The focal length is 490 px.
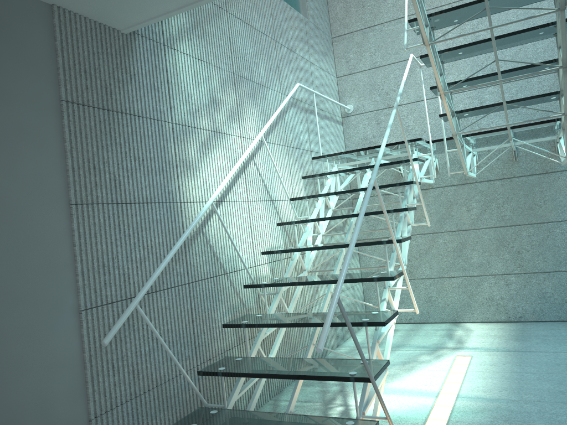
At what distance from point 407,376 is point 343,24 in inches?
131

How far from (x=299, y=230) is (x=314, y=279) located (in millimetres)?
1087

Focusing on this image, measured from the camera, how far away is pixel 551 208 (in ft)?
13.2

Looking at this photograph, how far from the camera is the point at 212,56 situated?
2.88 meters

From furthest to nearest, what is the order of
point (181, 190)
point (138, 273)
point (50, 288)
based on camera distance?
point (181, 190) > point (138, 273) > point (50, 288)

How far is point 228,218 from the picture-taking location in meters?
2.82

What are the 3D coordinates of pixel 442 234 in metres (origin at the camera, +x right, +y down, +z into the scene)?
(1.43, 0.35, 4.40)

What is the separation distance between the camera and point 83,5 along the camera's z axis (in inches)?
77.0

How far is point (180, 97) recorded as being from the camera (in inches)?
101

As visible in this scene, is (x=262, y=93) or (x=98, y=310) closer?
(x=98, y=310)

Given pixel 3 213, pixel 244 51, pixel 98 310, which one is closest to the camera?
pixel 3 213

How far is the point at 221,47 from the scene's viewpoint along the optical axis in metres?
3.00

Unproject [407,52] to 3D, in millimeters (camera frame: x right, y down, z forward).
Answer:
(1150, -1321, 4541)

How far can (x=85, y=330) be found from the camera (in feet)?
6.07

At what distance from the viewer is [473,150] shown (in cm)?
395

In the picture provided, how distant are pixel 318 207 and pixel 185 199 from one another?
1.21 meters

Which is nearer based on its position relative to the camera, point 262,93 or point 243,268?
point 243,268

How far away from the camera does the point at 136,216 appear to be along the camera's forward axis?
2.17 m

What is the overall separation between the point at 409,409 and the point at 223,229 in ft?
4.52

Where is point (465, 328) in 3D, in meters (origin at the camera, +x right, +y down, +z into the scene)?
(1.53, 1.12, 4.13)

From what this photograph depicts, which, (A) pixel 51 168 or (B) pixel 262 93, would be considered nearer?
(A) pixel 51 168

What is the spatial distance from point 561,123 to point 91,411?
321 cm

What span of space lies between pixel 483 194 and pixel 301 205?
1.68m
